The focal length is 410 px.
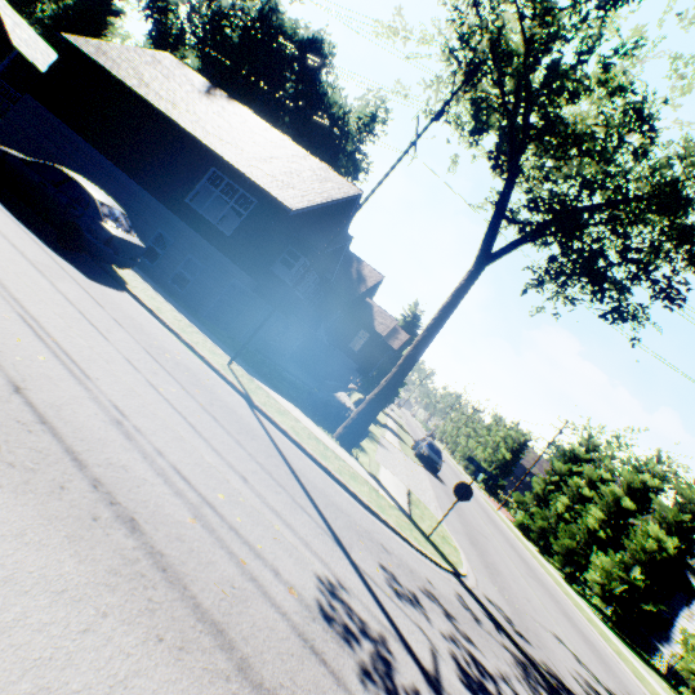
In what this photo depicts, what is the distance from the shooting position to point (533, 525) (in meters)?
38.5

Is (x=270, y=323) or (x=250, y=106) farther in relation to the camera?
(x=250, y=106)

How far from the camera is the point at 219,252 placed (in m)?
18.2

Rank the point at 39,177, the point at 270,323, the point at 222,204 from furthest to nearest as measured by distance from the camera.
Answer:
the point at 222,204 → the point at 270,323 → the point at 39,177

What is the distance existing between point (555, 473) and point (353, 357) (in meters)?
24.8

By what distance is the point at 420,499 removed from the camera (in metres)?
16.5

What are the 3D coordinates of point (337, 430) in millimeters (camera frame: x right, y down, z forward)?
(-397, 2911, 14903)

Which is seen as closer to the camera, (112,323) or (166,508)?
(166,508)

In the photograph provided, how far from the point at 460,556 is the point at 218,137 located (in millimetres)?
20484

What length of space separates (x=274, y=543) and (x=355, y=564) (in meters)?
1.97

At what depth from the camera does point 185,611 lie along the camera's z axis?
3.57m

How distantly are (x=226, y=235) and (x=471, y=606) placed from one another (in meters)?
16.2

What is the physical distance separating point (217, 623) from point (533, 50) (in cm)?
1961

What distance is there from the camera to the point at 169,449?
18.6 ft

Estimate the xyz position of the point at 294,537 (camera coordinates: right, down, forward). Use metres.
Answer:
(-0.79, 2.76, 6.18)

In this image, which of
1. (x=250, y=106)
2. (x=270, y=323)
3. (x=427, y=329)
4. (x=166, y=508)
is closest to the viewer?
(x=166, y=508)

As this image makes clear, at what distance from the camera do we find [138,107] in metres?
19.5

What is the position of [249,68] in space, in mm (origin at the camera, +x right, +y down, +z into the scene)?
(-10157, -28763, 40884)

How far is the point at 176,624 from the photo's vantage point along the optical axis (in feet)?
11.2

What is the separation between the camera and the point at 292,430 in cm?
1100

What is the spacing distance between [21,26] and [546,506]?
201ft

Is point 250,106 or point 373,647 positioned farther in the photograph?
point 250,106

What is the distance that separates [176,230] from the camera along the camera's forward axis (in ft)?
60.9
